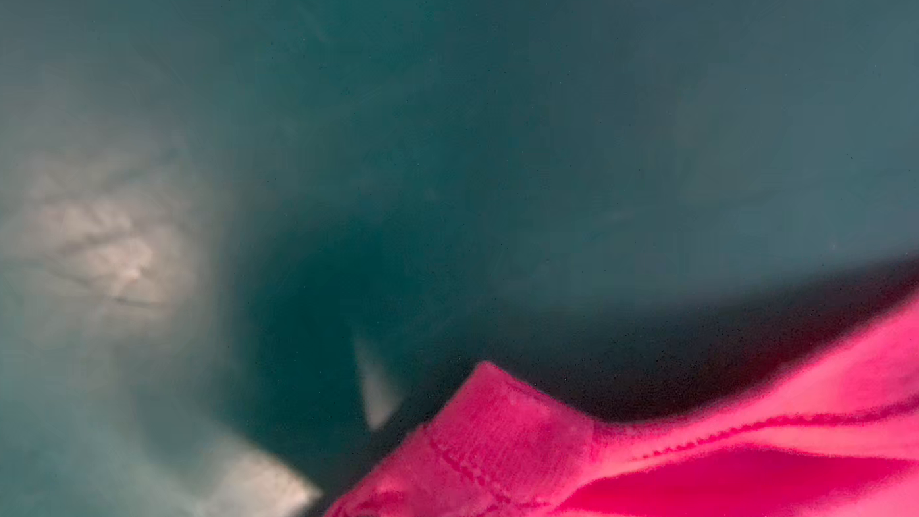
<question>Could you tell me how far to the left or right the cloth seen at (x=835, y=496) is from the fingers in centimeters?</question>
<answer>Should be 10.3 cm to the right.</answer>
